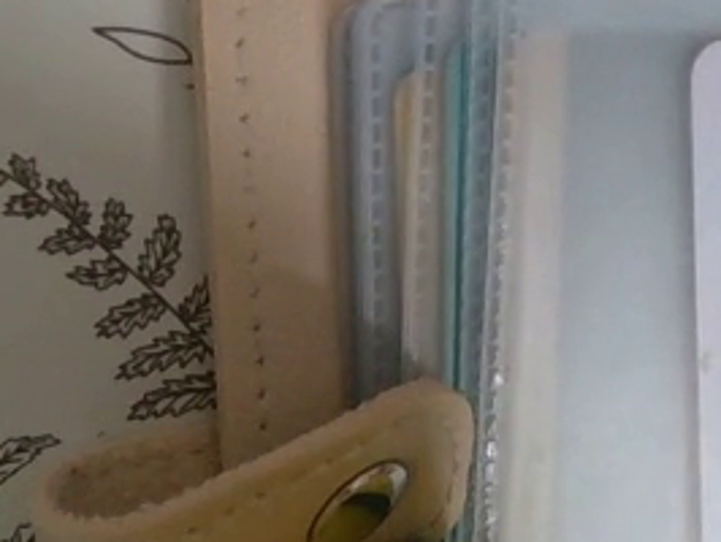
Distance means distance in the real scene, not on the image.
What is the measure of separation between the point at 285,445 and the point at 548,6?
4.1cm

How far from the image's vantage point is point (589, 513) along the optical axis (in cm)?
9.7

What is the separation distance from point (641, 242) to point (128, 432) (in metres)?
0.047

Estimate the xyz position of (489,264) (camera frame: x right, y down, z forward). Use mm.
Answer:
(11, -1, 88)

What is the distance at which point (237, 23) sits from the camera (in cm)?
8.4

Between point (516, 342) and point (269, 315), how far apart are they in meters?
0.021

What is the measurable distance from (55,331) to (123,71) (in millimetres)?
22

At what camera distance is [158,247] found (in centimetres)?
8.9

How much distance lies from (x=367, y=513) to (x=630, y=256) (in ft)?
0.103

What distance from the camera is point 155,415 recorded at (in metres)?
0.093

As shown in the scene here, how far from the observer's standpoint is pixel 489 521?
3.72 inches

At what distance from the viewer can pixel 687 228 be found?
0.302 ft

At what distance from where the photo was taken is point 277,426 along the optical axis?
0.091 meters

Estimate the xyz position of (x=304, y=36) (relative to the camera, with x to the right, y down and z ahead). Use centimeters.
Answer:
(-0.4, -1.9, 8.5)

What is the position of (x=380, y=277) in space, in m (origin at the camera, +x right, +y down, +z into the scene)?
(0.002, 0.000, 0.088)

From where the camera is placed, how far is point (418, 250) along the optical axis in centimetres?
8.7

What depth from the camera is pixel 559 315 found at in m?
0.091
